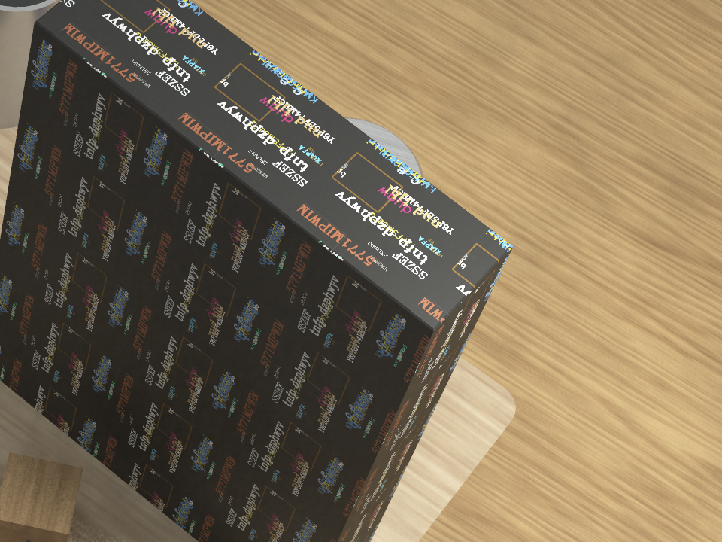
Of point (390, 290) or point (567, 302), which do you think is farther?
point (567, 302)

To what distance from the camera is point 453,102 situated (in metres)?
1.453

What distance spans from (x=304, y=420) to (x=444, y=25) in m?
0.428

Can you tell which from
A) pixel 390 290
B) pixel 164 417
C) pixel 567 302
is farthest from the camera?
pixel 567 302

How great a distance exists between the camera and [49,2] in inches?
50.98

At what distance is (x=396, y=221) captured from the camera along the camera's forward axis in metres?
1.033

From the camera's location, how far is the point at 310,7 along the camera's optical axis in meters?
1.469

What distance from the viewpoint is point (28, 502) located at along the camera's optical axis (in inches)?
47.95

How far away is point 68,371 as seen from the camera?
1.236m

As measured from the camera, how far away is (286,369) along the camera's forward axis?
1102 millimetres

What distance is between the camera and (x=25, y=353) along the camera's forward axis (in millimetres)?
1254

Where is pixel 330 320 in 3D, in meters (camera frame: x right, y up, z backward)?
(-0.013, -0.021, -1.053)

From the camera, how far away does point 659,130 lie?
4.837 ft

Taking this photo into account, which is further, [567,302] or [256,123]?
[567,302]

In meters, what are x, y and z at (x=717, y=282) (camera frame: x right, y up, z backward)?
(0.206, -0.007, -1.424)

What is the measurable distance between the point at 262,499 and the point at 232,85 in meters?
0.237

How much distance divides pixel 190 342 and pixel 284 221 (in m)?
0.135

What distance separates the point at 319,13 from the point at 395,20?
0.154 feet

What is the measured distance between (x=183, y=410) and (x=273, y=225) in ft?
0.599

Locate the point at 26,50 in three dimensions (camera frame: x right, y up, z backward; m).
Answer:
(-0.179, 0.118, -1.320)

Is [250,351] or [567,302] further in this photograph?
[567,302]

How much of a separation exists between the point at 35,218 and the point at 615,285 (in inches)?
15.40

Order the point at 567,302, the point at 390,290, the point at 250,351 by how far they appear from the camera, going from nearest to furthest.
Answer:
the point at 390,290 < the point at 250,351 < the point at 567,302
